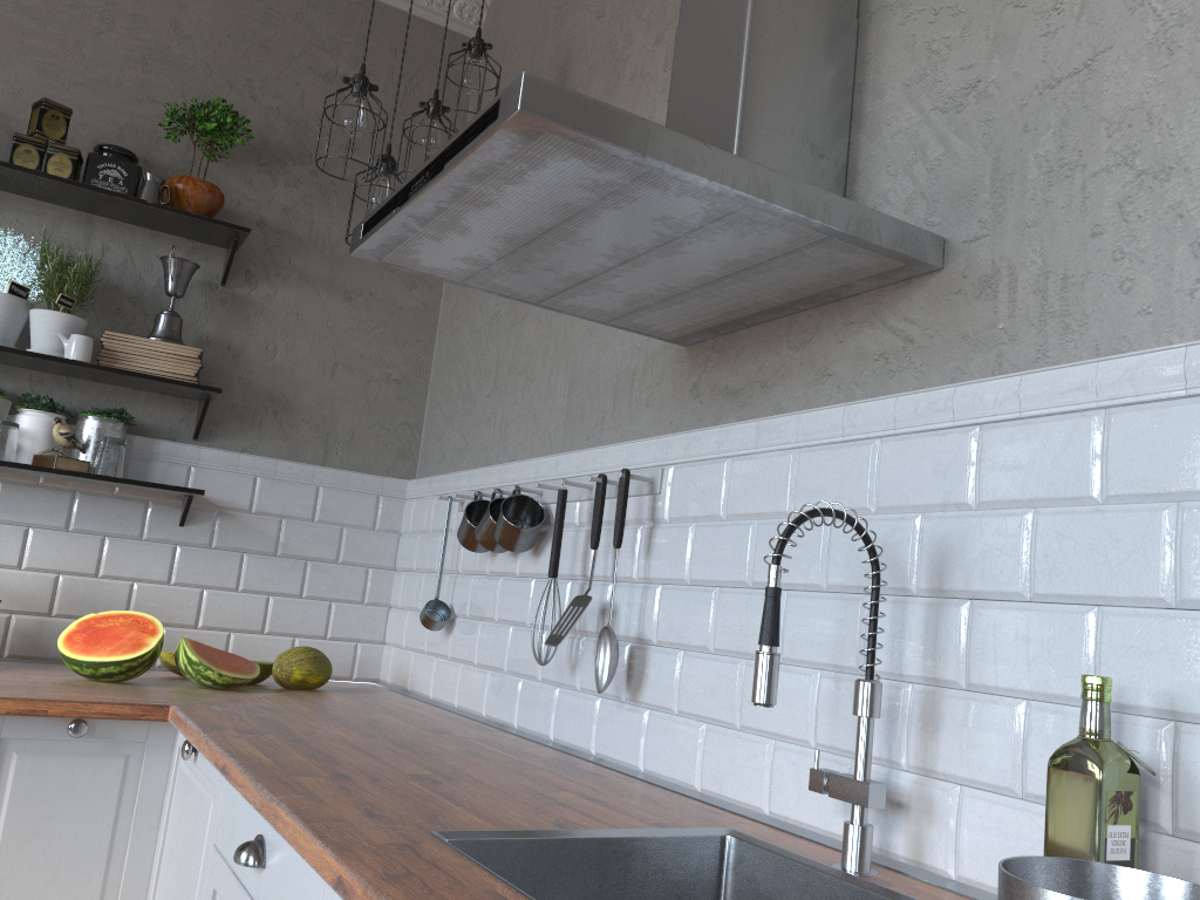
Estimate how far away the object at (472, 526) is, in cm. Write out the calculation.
Opposite edges: (476, 492), (473, 552)
Actual span ≈ 15.7 cm
Apparent span = √((476 - 473)² + (552 - 492)²) = 60 px
Focal length ≈ 1040 px
Depth = focal length × actual span / apparent span = 1040 × 15.7 / 60 = 272.1 cm
